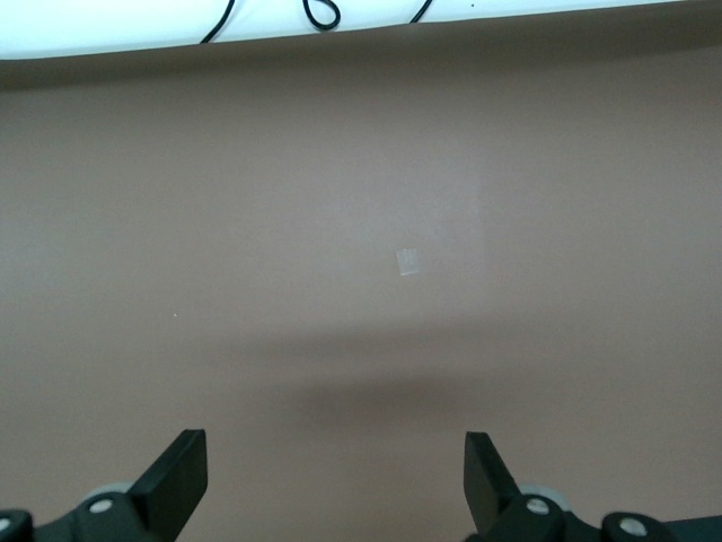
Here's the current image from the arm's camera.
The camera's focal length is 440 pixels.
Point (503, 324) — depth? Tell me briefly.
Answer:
The distance between the lens and point (503, 324) is 52.2 cm.
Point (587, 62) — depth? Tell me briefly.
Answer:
The distance between the lens and point (587, 62) is 50.9 cm.
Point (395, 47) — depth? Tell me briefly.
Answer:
The distance between the lens and point (395, 47) is 51.7 cm.
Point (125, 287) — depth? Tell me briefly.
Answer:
The distance between the lens and point (125, 287) is 54.1 cm.
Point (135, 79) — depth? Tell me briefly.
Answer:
The distance between the lens and point (135, 79) is 53.2 cm.
